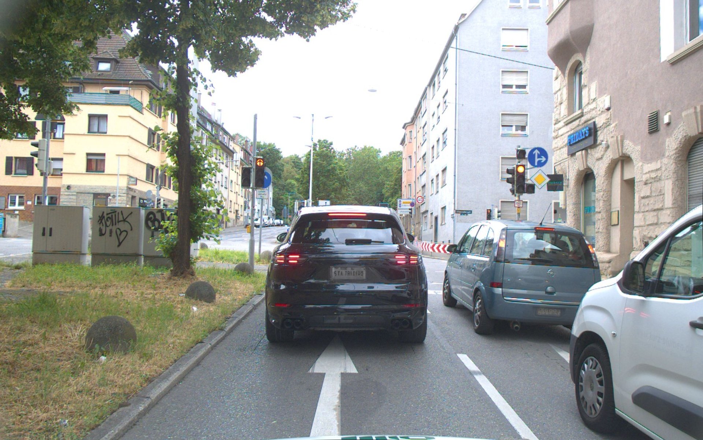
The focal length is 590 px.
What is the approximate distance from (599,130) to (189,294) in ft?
40.0

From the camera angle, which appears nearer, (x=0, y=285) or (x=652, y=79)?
(x=0, y=285)

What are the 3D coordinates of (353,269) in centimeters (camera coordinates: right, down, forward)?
(-4, 56, 658)

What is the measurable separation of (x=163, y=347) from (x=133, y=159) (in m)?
46.2

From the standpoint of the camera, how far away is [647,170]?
541 inches

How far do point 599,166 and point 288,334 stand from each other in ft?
39.8

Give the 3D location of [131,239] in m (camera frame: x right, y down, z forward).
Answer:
(-5.35, 0.53, 13.99)

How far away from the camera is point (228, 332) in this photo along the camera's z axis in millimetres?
7649

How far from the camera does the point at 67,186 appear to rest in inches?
1875

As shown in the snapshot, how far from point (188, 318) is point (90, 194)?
44505 mm

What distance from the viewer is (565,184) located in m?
22.5

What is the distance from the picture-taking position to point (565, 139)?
1895cm

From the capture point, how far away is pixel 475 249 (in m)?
9.53

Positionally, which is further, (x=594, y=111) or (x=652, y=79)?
(x=594, y=111)

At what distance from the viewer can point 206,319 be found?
7.66m

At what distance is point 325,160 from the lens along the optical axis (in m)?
63.4

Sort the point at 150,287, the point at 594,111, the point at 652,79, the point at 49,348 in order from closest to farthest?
the point at 49,348
the point at 150,287
the point at 652,79
the point at 594,111

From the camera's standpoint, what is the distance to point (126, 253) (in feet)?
45.9

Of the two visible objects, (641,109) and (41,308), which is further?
(641,109)

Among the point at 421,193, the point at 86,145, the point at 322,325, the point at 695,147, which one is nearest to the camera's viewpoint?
the point at 322,325

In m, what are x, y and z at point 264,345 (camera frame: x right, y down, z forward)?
(-1.13, 1.50, 7.22)

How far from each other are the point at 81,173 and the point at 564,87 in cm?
4071

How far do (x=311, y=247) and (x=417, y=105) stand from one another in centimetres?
5337
